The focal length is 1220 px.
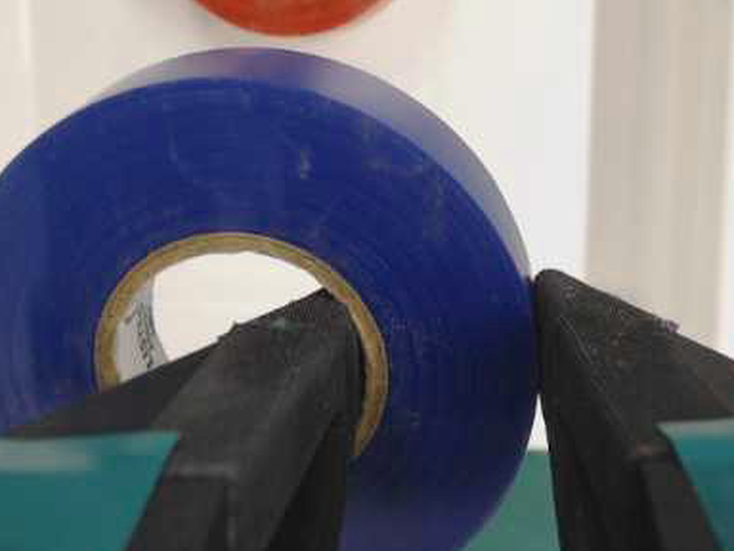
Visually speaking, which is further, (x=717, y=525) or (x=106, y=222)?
(x=106, y=222)

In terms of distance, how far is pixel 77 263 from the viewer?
145mm

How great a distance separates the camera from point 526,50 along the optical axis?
12.83 inches

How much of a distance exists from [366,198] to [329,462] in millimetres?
30

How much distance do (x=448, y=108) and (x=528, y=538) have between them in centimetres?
12.8

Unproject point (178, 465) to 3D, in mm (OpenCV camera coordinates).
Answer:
(-13, 14, 87)

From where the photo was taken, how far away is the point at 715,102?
0.950 ft

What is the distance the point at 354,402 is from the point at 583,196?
19.5 centimetres

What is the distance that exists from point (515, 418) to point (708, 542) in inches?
2.91

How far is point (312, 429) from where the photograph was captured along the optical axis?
12.0 centimetres

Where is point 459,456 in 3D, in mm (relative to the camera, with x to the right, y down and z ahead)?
(12, 23, 152)

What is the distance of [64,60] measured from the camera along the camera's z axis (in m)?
0.35

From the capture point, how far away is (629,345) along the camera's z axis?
4.63 inches

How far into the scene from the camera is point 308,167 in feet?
0.45

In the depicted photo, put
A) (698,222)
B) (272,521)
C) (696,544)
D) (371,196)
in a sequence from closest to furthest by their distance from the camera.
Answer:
(696,544) → (272,521) → (371,196) → (698,222)

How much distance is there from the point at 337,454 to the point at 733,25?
18.5 cm

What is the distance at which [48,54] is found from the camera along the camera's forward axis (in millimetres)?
346

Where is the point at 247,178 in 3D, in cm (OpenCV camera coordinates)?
(-1.4, -1.1, 13.9)

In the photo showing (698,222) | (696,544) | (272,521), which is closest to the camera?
(696,544)

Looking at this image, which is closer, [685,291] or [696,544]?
[696,544]

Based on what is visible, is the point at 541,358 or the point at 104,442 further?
the point at 541,358

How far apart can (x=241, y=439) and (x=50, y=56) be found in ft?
0.90

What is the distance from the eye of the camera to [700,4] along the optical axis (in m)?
0.30
